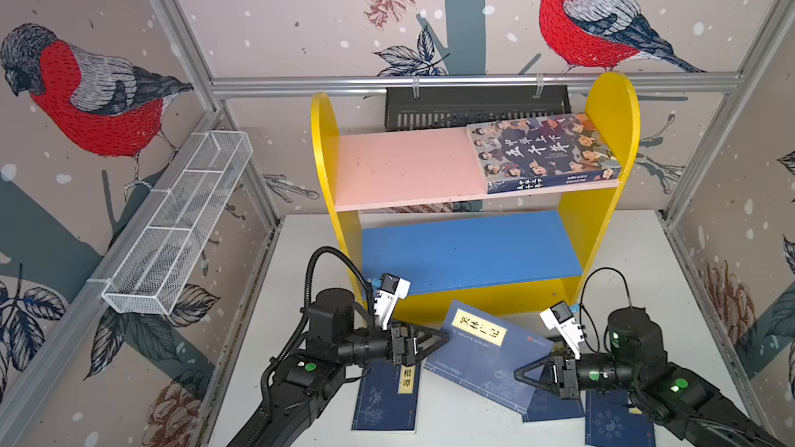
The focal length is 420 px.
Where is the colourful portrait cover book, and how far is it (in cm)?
(551, 151), 73.4 cm
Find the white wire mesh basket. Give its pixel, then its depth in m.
(154, 272), 0.715 m
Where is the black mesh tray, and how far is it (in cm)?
(433, 108), 96.2 cm
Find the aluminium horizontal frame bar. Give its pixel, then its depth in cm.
(229, 85), 92.6 cm
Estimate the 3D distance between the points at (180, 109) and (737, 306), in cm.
131.7
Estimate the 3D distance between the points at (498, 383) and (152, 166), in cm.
76.5
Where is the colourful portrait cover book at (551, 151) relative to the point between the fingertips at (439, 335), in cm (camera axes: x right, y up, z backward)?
19.8, 32.5, 0.2
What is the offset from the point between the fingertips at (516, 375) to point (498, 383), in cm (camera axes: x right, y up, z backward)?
-3.1, -1.1, 0.6
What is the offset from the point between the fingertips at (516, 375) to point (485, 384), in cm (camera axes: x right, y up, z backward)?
-5.3, -1.5, -0.1
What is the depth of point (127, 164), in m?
0.750
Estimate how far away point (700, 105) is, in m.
1.000
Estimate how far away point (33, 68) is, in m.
0.577
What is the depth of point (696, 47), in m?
0.896
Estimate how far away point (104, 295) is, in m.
0.630
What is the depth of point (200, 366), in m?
0.932
